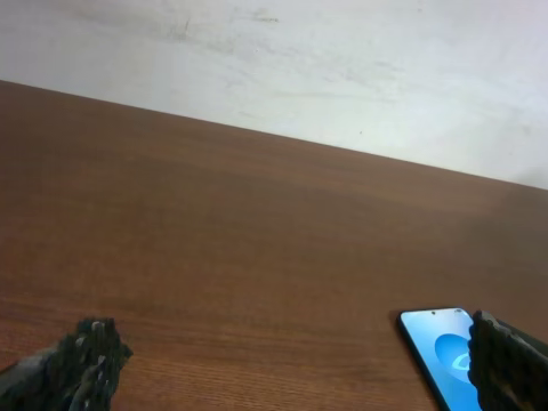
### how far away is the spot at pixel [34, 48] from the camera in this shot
That's 57.8 cm.

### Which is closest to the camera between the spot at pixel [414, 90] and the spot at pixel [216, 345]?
It's the spot at pixel [216, 345].

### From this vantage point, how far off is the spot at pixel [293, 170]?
The spot at pixel [293, 170] sits about 52.6 cm away.

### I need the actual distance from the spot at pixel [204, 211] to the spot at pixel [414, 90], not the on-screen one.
That's roughly 38.1 cm.

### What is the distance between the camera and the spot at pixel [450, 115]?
58.0 cm or so.

